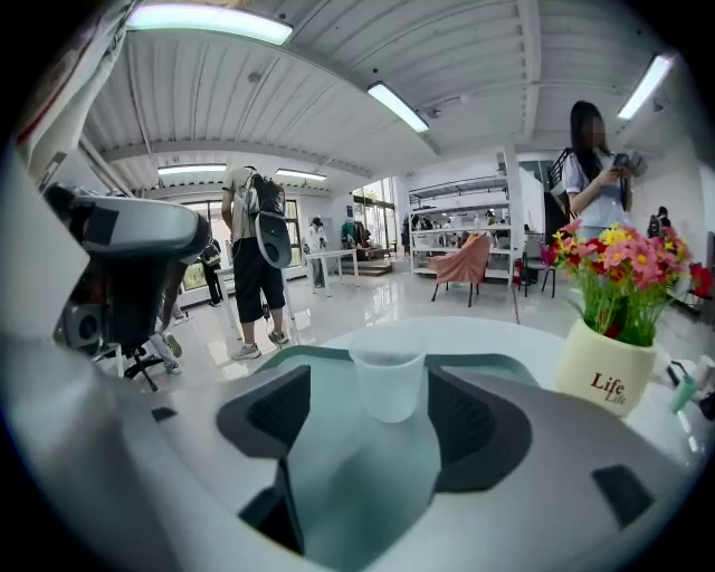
What's the distance from my viewpoint to the surface at [239, 193], in m? Number only.
Answer: 1.06
What's the distance from my viewpoint to the surface at [488, 274], in m? Number only.
Answer: 2.75
What's the distance from my viewpoint to the surface at [399, 266], in m? Number only.
Answer: 4.51
What's the distance from my viewpoint to the surface at [422, 132], in m? Number only.
Answer: 2.44
What's the distance from my viewpoint to the surface at [387, 142], in m? Number only.
Answer: 2.77
What's the distance from my viewpoint to the surface at [413, 236], in m? Number only.
Answer: 3.51
Estimate the camera's range to the surface at [268, 160]. Use m. Number only.
Answer: 2.82
